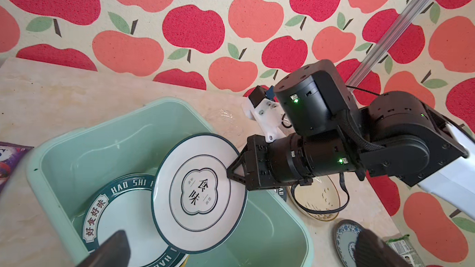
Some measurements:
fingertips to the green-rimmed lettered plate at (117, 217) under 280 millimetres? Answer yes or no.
no

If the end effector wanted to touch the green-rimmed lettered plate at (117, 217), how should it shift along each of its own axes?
left 220 millimetres, then down 258 millimetres, then forward 229 millimetres

